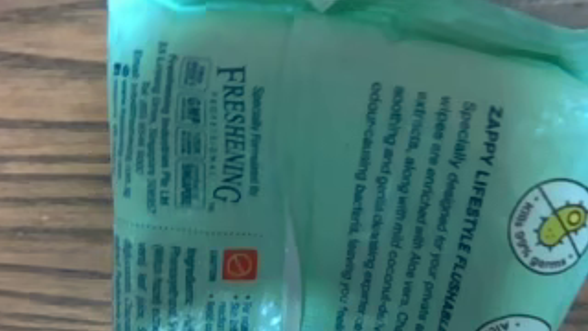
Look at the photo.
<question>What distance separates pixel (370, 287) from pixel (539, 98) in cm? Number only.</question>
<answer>3.5</answer>
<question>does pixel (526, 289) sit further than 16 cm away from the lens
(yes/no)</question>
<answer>no</answer>
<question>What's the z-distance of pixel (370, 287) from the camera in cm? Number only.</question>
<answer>8.6</answer>
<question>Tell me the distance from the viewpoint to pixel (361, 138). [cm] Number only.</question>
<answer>8.2</answer>
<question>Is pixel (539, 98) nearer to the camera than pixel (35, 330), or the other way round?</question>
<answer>pixel (539, 98)</answer>
